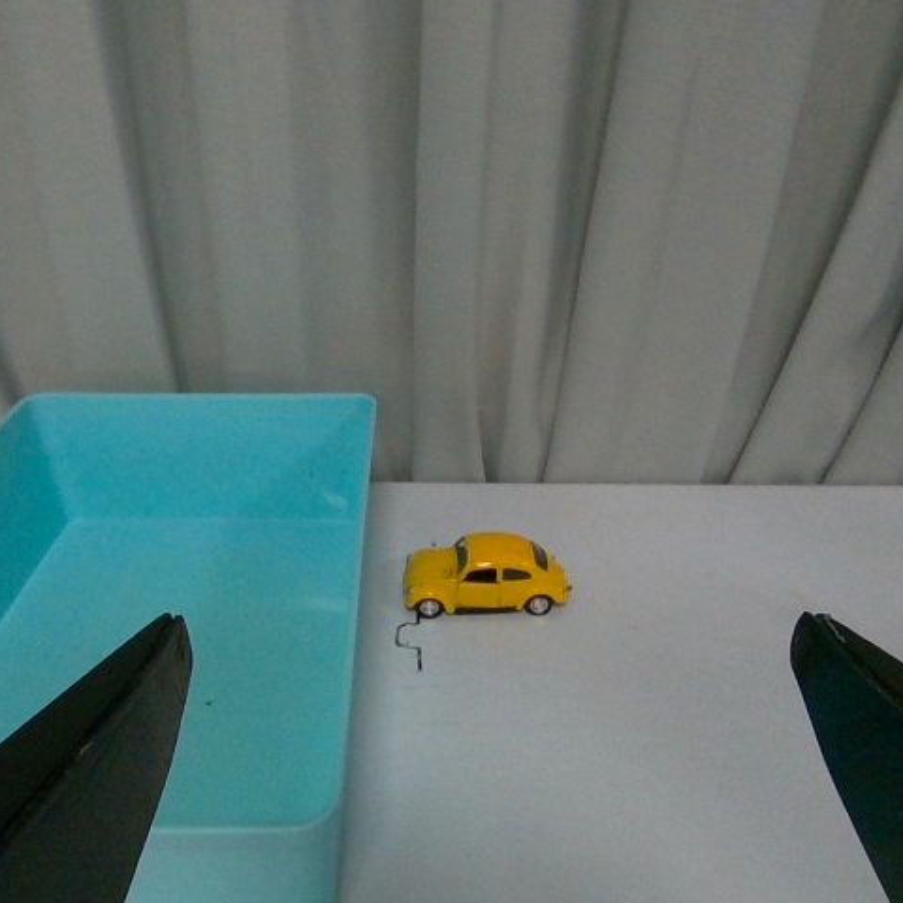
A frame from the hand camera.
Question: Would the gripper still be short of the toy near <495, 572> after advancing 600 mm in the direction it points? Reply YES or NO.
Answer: NO.

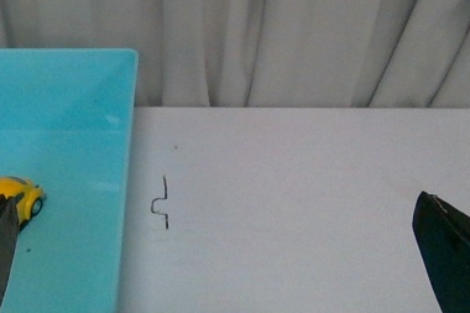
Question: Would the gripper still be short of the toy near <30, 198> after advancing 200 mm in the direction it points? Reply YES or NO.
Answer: YES.

